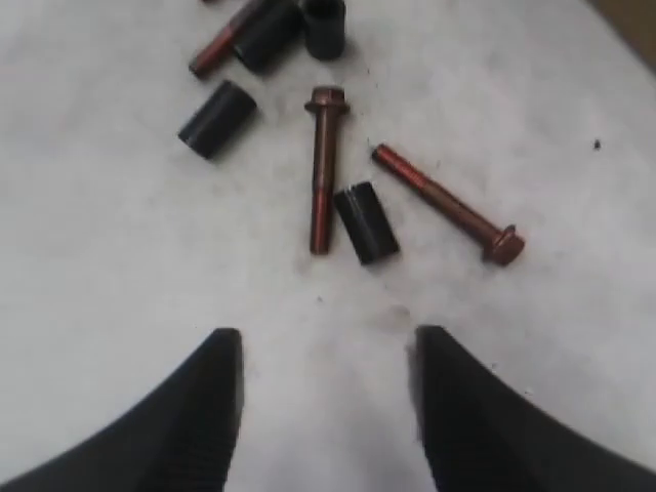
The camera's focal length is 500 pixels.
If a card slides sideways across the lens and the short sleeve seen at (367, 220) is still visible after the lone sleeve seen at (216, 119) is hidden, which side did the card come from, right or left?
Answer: left
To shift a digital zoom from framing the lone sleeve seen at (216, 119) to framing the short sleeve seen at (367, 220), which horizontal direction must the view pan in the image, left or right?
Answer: right
